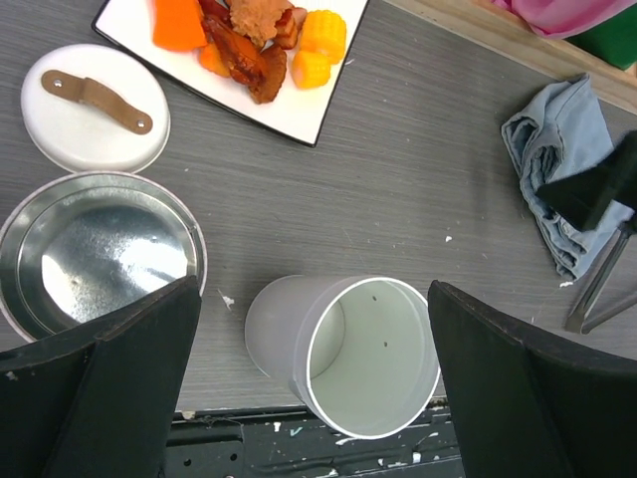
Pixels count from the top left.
If the robot picked up the brown strap near (87, 92), it would carry it to the food near (311, 67) by moving it to the right in the frame.
To avoid the white plate near (295, 115), the gripper should sidestep right.
